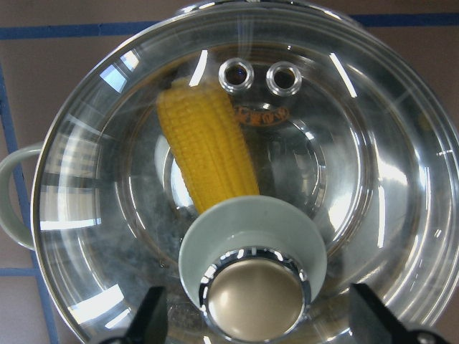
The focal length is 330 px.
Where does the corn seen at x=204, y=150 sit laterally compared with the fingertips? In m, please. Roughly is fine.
0.03 m to the left
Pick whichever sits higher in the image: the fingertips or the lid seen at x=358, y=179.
The lid seen at x=358, y=179
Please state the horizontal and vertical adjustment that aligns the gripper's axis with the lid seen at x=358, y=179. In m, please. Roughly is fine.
0.09 m to the right, then 0.04 m up
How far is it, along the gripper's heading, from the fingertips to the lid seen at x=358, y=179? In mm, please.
104 mm
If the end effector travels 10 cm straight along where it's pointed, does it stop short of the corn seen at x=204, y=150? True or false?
False
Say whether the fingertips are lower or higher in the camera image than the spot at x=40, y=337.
Higher
